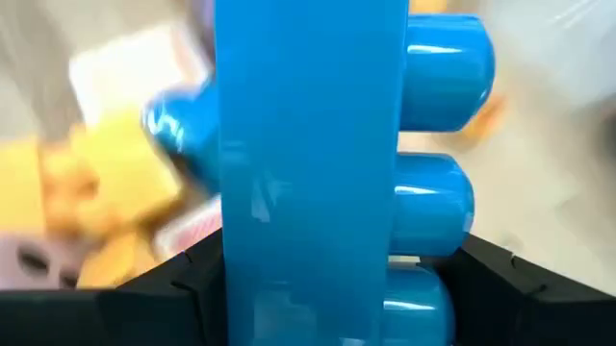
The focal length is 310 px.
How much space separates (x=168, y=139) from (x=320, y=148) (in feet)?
0.517

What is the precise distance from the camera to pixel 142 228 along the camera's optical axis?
18.9 centimetres

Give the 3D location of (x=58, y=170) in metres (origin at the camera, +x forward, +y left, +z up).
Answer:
(0.192, 0.154, 0.002)

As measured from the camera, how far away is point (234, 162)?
0.064 m

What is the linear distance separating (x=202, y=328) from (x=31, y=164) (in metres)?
0.203

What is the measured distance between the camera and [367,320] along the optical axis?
0.224ft

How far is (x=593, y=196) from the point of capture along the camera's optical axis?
231 millimetres

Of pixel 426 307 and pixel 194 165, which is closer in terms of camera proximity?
pixel 426 307

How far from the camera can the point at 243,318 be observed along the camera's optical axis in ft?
0.231

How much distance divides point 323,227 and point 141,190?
15.9 cm

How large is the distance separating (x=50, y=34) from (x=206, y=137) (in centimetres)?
20.2

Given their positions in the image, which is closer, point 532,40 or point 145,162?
point 145,162

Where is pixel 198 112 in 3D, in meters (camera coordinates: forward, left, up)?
(0.194, 0.068, 0.038)

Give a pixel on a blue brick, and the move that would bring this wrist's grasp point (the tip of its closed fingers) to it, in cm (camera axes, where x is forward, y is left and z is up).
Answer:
[308, 164], offset (-4.6, 1.0, 2.0)

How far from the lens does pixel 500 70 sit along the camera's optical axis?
0.859 feet

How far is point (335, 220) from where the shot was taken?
0.065 meters

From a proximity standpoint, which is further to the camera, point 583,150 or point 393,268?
point 583,150

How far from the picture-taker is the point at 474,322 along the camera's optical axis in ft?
0.239
